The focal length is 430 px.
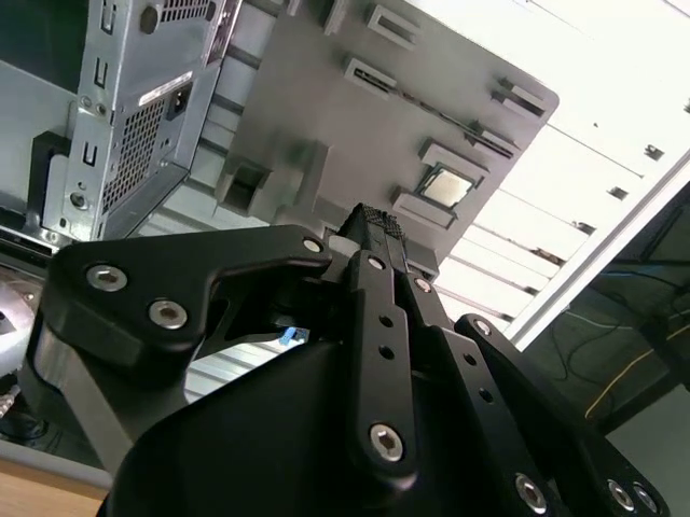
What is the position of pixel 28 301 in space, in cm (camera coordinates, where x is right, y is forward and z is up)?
(-33.5, 45.0, -4.7)

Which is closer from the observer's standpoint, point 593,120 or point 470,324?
point 470,324

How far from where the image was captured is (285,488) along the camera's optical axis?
5.8 cm

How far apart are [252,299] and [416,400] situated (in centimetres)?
4.6

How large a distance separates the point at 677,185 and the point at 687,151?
0.030 m

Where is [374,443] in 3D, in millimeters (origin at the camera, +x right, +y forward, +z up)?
(5, 63, -28)

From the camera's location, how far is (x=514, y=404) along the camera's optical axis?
0.101 meters

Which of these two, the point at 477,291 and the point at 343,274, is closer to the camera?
the point at 343,274

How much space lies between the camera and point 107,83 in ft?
0.568

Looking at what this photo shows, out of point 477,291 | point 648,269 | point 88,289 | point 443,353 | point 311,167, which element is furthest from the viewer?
point 648,269

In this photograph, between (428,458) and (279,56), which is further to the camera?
(279,56)

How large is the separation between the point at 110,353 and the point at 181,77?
0.221 metres

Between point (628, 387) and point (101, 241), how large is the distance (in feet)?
6.632

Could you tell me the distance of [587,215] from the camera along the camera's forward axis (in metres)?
0.385

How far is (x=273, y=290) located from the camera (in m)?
0.107

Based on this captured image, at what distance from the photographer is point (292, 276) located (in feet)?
0.352

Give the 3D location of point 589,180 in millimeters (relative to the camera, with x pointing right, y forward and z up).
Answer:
(213, 367, 66)

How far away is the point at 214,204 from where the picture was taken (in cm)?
39.4

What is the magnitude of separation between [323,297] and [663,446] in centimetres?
199.2

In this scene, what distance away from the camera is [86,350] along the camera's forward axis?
6.8 cm

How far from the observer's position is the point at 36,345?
7.6 cm

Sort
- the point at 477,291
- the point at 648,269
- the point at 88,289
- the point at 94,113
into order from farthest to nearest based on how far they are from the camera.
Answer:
the point at 648,269 > the point at 477,291 > the point at 94,113 > the point at 88,289

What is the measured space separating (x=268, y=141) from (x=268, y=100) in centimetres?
3.3
